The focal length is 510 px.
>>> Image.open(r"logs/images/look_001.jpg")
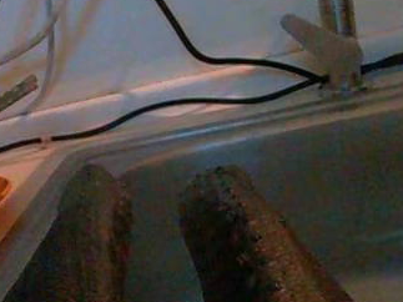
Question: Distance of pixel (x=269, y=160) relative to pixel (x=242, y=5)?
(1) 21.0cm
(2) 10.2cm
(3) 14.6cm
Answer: 3

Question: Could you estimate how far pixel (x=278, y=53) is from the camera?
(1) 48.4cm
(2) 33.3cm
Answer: 1

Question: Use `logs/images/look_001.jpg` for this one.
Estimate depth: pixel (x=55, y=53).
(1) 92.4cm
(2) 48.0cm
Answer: 2

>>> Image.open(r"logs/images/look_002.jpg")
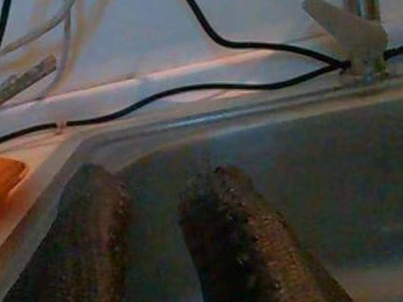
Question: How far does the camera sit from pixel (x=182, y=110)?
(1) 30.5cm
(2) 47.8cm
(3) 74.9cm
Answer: 2

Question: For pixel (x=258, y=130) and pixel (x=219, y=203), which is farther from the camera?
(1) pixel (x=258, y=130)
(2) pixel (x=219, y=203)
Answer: 1

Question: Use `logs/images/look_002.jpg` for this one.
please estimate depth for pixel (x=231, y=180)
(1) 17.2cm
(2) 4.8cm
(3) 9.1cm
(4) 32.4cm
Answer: 3

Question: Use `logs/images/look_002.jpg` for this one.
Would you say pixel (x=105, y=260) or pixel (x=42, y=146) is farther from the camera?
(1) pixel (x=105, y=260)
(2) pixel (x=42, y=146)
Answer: 2

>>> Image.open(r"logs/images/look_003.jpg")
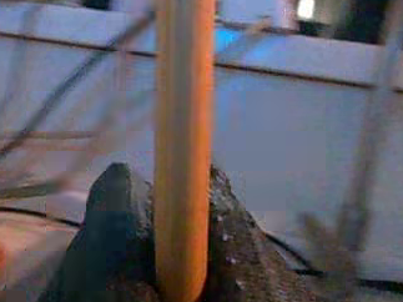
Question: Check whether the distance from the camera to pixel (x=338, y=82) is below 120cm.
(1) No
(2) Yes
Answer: 2

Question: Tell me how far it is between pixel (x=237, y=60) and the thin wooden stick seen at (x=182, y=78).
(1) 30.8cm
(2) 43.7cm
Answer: 2

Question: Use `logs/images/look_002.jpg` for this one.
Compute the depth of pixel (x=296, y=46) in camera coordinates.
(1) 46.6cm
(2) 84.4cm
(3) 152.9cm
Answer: 1

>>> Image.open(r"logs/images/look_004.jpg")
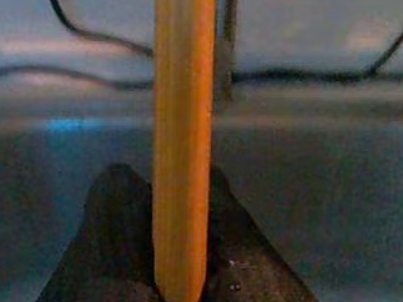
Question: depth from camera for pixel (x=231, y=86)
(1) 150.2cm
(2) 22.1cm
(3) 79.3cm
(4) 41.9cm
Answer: 4

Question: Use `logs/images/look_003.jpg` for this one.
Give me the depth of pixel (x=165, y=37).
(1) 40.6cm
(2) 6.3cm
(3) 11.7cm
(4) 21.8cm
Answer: 2

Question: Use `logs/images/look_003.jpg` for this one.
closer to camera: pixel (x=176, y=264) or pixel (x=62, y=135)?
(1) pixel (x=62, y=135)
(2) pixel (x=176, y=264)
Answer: 2

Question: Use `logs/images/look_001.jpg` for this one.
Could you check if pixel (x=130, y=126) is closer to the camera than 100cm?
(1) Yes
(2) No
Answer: 1

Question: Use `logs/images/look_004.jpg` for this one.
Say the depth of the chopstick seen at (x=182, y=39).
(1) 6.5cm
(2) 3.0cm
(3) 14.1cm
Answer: 1

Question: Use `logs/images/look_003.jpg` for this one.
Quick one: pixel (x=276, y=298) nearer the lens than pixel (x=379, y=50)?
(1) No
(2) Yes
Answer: 2

